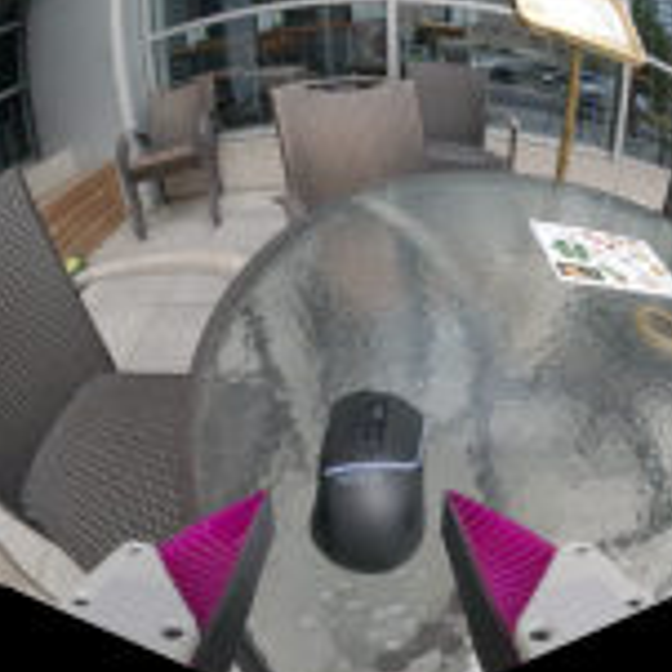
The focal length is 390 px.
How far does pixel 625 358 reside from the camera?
28.3 cm

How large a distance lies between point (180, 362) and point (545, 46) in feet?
10.03

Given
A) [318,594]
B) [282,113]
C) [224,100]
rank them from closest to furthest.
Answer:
1. [318,594]
2. [282,113]
3. [224,100]

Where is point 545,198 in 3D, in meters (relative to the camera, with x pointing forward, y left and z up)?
(0.550, -0.344, 0.232)

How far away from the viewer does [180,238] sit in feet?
7.35

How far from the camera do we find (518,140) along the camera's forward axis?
228.8cm

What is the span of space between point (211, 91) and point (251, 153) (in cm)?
58.0

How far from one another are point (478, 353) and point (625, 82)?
3101 mm

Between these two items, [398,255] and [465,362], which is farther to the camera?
[398,255]

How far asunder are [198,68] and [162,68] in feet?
0.99

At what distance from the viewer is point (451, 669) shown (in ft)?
0.45

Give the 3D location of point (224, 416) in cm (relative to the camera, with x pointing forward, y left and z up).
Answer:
(27.9, 8.4, -5.9)

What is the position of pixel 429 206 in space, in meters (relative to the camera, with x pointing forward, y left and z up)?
(0.517, -0.130, 0.182)

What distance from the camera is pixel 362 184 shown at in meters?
1.18

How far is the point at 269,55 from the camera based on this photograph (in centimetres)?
222.9

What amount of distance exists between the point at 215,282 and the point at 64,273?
113.7cm

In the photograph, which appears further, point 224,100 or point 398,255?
point 224,100

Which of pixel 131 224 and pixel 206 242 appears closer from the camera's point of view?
pixel 206 242

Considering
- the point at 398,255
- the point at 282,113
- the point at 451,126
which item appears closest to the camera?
the point at 398,255

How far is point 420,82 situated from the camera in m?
1.96

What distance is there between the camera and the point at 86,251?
2.25 m

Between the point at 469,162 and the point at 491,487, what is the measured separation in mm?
1930

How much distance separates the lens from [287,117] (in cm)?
104.2
